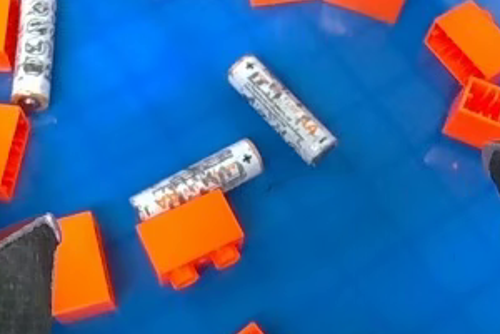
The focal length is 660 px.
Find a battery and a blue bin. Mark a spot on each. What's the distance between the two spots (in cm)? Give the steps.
Battery: pixel (282, 111), depth: about 22.7 cm
Blue bin: pixel (382, 249), depth: about 21.9 cm
Offset in the image plane: about 5.7 cm
Depth offset = 22.7 - 21.9 = 0.8 cm
Total distance = sqrt(offset in the image plane^2 + depth offset^2) = sqrt(5.7^2 + 0.8^2) = 5.8 cm
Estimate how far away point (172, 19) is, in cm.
24.9
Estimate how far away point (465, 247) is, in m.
0.222
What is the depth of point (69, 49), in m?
0.241
